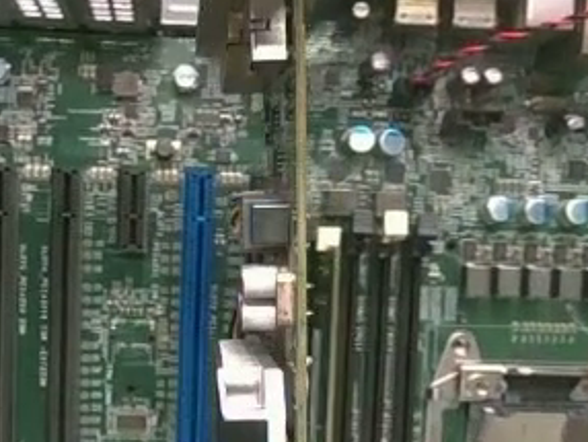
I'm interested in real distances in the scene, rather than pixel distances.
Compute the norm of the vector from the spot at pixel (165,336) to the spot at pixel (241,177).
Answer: 5.7 cm
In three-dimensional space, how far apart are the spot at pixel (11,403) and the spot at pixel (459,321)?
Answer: 14.8 cm
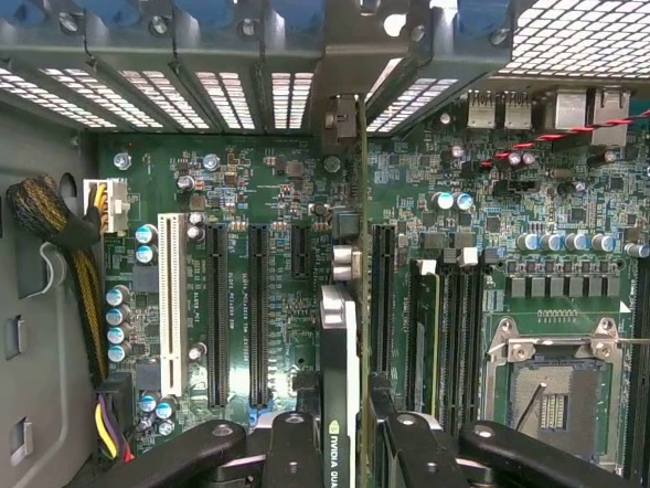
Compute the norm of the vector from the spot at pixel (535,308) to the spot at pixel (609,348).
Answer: 4.5 cm
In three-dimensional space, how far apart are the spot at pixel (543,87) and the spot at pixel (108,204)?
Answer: 19.8 cm
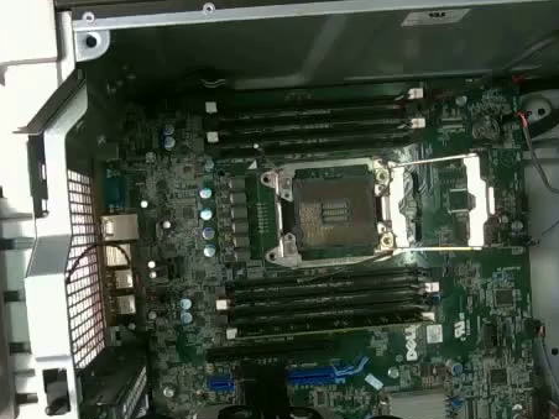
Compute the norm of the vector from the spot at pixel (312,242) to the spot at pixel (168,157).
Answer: 12.1 cm
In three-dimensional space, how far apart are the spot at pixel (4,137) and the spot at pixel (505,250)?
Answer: 38.8 cm
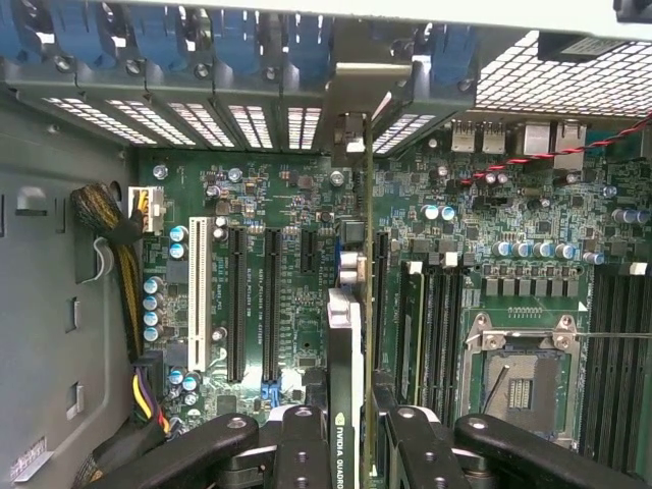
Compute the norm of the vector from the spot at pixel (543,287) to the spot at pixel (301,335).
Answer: 15.1 cm
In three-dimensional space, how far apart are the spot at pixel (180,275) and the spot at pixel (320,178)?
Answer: 9.8 cm
